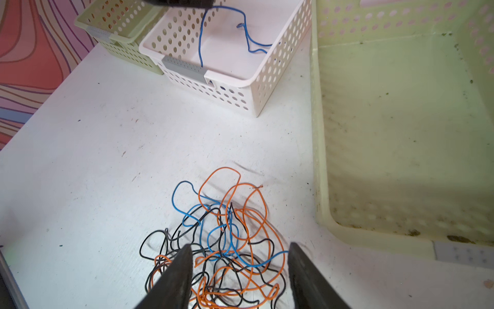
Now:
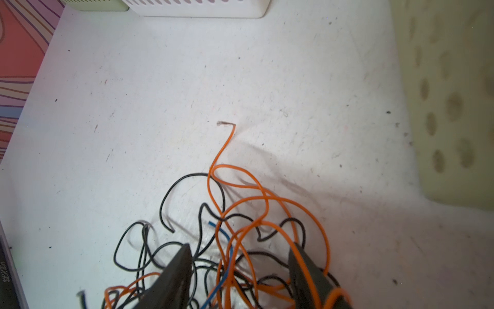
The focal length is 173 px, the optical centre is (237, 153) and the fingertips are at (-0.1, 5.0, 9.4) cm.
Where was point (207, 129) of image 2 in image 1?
[217, 173]
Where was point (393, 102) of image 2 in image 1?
[309, 179]
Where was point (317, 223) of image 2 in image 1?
[278, 239]
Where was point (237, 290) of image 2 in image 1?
[233, 271]
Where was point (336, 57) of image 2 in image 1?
[289, 151]
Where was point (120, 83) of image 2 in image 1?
[151, 126]
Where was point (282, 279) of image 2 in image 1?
[257, 266]
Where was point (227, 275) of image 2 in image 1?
[228, 262]
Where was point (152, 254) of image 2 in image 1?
[172, 250]
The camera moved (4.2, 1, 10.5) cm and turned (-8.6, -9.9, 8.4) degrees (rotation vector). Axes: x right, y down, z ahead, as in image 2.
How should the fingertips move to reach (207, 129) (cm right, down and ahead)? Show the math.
Match in image 1: (217, 173)
Lens distortion: small
With the camera's turn undone = (217, 173) rotated by (8.6, 9.9, -8.4) degrees = (248, 147)
Parallax in x = 248 - 207 = 41 px
Pixels from centre = 248 - 237 = 11 px
Depth = (focal length × move right - pixels from centre × move ahead) / parallax = (173 × 4.2 - 11 × 10.5) / 41 = (726.6 - 115.5) / 41 = 611.1 / 41 = 14.9 cm
Right of the camera = (x - centre x) × depth / focal length = (207 - 237) × 14.9 / 173 = -2.6 cm
Down from the camera = (y - centre y) × depth / focal length = (129 - 153) × 14.9 / 173 = -2.1 cm
From the fingertips = (right, down, depth) - fingertips = (-2.6, -2.1, 14.9) - (-0.1, 5.0, 9.4) = (-2.5, -7.1, 5.5) cm
Is that point where the fingertips would close? no
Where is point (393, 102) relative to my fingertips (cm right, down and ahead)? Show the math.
Match in image 1: (309, 179)
Lens distortion: small
With the camera's turn undone = (309, 179) rotated by (8.6, 9.9, -8.4) degrees = (348, 140)
Parallax in x = 348 - 393 = -45 px
Pixels from centre = 348 - 237 = 111 px
Depth = (focal length × move right - pixels from centre × move ahead) / parallax = (173 × 4.2 - 111 × 10.5) / (-45) = (726.6 - 1165.5) / (-45) = -438.9 / (-45) = 9.8 cm
Right of the camera ≈ 8.9 cm
Down from the camera ≈ -2.7 cm
From the fingertips = (right, down, depth) - fingertips = (8.9, -2.7, 9.8) - (-0.1, 5.0, 9.4) = (9.0, -7.7, 0.4) cm
Is that point where the fingertips would close? no
